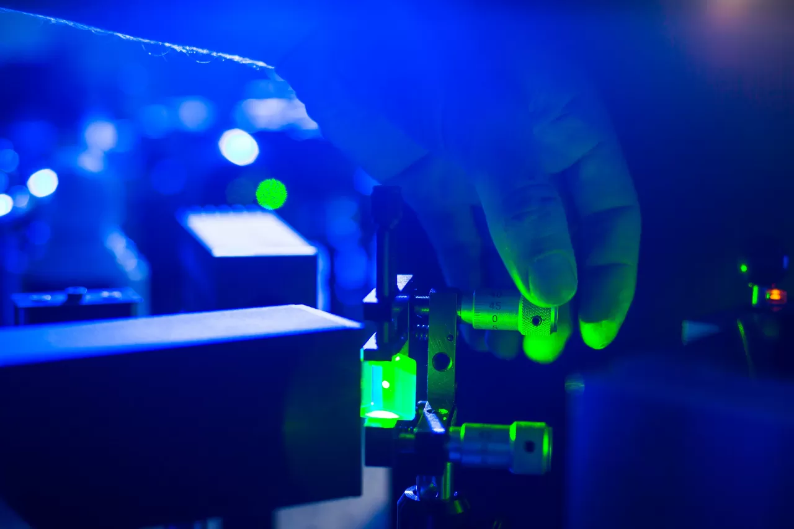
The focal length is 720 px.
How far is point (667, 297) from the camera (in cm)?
24.9
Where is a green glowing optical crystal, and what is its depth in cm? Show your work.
Pixel: (389, 389)
Edges: (382, 425), (407, 345)
Apparent size = √((407 − 382)² + (425 − 345)²) = 84 px
True size ≈ 2.2 cm
Distance from the camera = focal length × true size / apparent size = 720 × 2.2 / 84 = 18.9 cm
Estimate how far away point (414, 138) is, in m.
0.260
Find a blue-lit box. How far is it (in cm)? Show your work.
Pixel: (244, 260)
Edges: (180, 248), (317, 274)
Apparent size = √((317 − 180)² + (274 − 248)²) = 139 px
True size ≈ 5.2 cm
Distance from the camera = focal length × true size / apparent size = 720 × 5.2 / 139 = 26.9 cm
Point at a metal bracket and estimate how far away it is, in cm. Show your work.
Pixel: (441, 353)
Edges: (443, 292), (445, 424)
Apparent size = √((445 − 443)² + (424 − 292)²) = 132 px
True size ≈ 3.5 cm
Distance from the camera = focal length × true size / apparent size = 720 × 3.5 / 132 = 19.1 cm
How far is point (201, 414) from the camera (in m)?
0.147
